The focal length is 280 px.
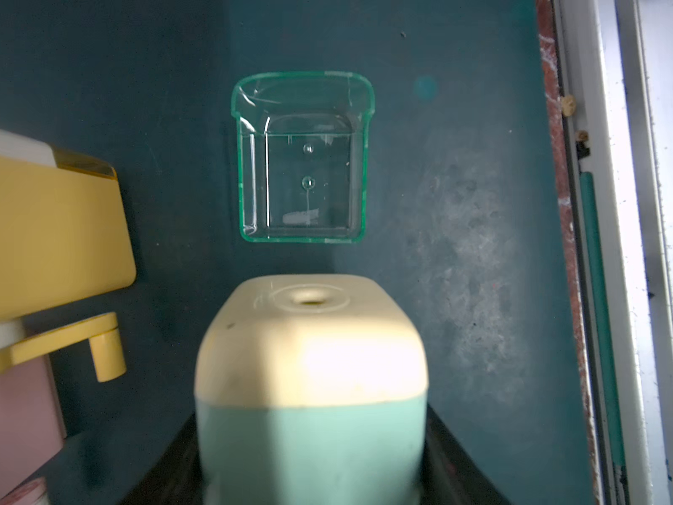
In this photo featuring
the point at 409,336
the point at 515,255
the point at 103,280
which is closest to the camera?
the point at 409,336

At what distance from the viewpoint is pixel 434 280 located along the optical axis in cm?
13.9

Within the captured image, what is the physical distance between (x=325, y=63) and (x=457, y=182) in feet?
0.27

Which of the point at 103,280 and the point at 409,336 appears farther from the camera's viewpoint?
the point at 103,280

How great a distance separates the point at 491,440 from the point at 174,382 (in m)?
0.16

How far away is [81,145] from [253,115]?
9.0 cm

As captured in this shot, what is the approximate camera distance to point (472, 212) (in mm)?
138

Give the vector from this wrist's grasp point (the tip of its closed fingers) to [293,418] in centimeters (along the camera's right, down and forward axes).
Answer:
(-0.4, -1.5, -3.6)

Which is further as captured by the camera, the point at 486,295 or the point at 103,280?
the point at 486,295

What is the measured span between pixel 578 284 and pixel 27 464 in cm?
26.7

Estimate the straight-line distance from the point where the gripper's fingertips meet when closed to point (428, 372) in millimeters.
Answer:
68

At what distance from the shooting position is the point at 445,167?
0.450 feet

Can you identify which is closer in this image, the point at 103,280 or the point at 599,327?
the point at 103,280

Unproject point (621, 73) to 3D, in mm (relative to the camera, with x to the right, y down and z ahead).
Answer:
(130, -77, 135)

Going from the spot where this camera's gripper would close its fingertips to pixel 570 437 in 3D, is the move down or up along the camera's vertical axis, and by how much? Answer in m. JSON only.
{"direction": "down", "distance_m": 0.034}

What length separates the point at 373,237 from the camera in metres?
0.14

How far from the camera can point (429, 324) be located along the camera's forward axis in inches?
5.53

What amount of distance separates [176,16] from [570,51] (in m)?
0.19

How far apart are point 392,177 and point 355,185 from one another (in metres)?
0.02

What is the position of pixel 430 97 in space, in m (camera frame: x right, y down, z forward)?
(0.044, -0.069, 0.136)

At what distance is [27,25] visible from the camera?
133 millimetres

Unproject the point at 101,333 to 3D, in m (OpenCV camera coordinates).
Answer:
(-0.101, 0.033, 0.116)

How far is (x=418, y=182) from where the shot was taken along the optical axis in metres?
0.14

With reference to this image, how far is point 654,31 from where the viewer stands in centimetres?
13.3

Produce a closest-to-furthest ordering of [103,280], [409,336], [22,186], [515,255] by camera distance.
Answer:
[409,336], [22,186], [103,280], [515,255]

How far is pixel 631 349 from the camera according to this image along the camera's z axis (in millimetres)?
143

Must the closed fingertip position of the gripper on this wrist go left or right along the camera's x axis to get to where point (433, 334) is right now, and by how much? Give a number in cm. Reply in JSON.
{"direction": "right", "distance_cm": 5.2}
